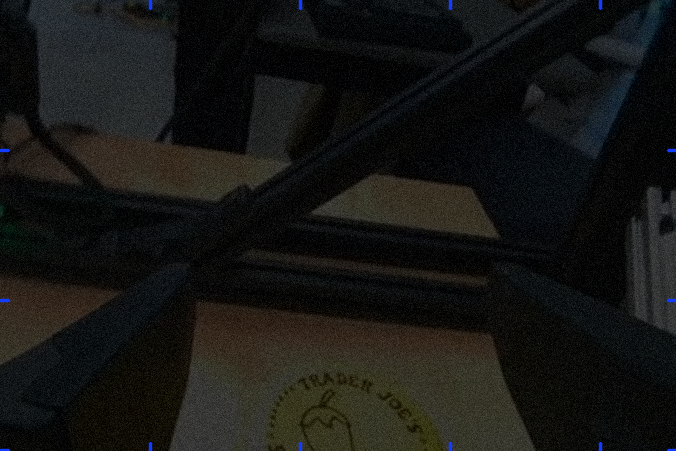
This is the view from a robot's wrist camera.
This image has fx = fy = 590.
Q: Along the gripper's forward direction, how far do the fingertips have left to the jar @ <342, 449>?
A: 0.2 inches
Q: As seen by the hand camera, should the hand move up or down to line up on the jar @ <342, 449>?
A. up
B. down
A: B
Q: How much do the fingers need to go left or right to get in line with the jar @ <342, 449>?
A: 0.1 inches right
